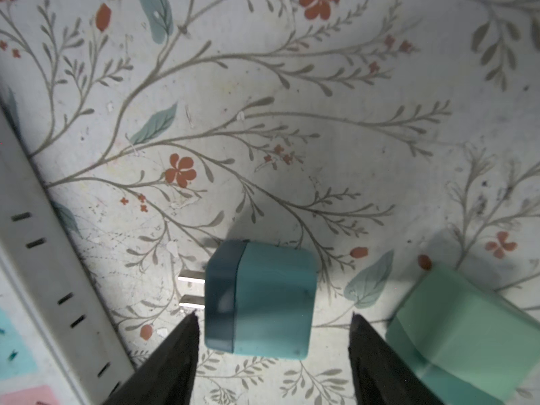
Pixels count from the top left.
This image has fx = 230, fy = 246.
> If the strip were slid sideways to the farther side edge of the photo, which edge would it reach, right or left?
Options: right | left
right
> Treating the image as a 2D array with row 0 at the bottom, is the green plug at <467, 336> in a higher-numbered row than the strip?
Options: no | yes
no
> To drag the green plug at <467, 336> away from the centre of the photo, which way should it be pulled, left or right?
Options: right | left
right
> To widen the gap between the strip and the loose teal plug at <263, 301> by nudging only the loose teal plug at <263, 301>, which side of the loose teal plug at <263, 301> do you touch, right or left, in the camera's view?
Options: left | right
left
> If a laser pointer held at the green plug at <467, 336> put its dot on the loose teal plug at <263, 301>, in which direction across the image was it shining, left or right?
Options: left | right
left
